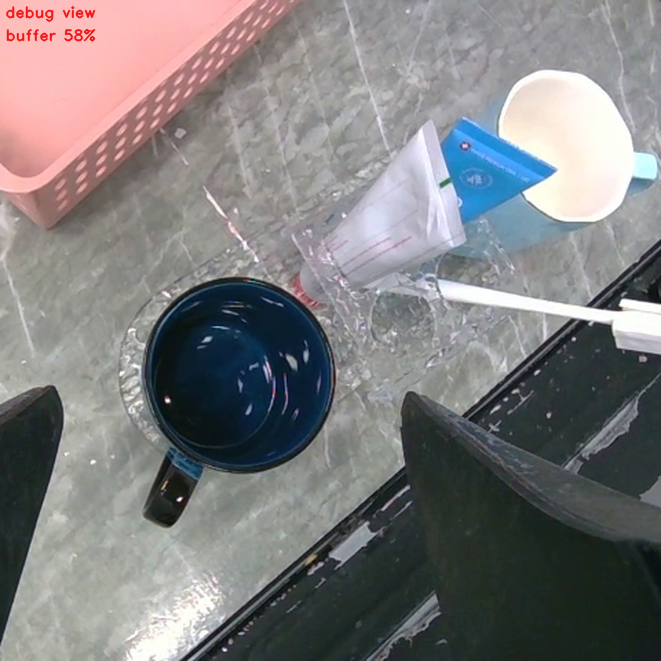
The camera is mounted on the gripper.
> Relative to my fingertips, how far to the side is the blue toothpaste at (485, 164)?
Right 10.4 cm
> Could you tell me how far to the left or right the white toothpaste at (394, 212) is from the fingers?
Right 6.4 cm
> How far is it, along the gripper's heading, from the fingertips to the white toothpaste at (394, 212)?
~11.7 cm
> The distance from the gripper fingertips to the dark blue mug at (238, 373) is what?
~19.9 cm
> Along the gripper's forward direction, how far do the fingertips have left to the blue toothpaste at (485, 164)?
~13.6 cm
